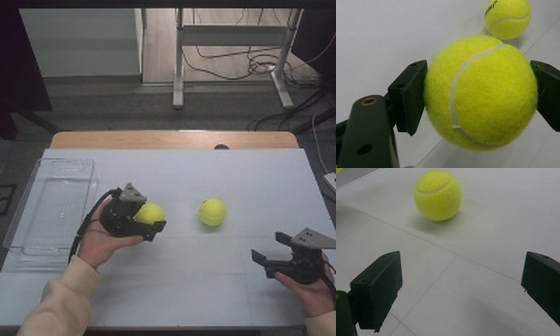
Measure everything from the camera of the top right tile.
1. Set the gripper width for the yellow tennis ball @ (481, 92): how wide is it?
Just about 6.7 cm.
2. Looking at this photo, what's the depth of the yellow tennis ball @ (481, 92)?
7.5 cm, roughly.
